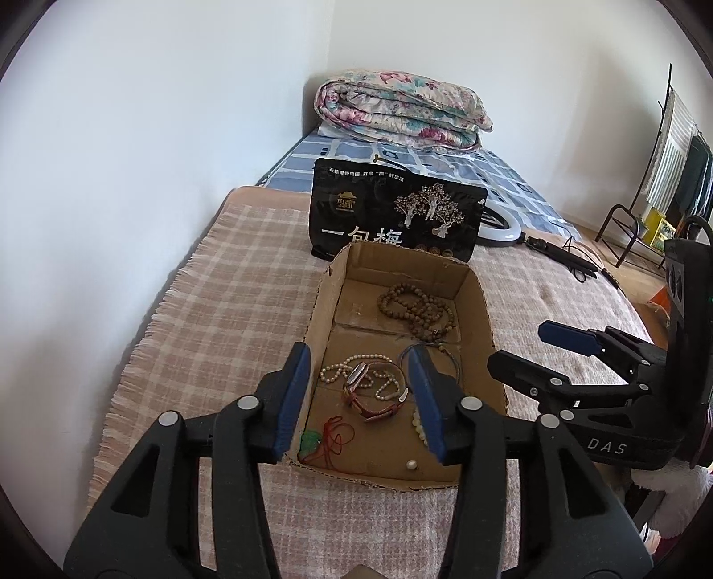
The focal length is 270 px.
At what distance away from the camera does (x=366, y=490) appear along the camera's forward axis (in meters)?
0.183

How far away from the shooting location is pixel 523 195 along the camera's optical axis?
2.858ft

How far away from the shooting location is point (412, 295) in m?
0.345

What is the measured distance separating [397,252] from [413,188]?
0.284 ft

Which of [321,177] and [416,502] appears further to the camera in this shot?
[321,177]

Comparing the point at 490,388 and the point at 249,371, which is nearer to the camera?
the point at 490,388

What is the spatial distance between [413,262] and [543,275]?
1.021ft

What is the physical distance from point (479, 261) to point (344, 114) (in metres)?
0.817

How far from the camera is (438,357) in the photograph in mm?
290

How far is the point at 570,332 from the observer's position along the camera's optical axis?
16.2cm

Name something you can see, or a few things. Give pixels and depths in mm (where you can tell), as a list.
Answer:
- red cord [332,439]
- pearl strand [352,361]
- box [484,307]: 275 mm

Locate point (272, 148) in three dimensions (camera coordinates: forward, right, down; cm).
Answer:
(69.4, -24.4, -37.8)

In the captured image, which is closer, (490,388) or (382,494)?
(382,494)

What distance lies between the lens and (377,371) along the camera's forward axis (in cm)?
27.0

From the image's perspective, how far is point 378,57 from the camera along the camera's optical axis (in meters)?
1.117

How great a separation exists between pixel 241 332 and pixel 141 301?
0.150m

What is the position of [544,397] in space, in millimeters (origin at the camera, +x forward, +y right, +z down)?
(108, 96, 60)

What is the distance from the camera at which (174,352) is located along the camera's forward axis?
0.246m
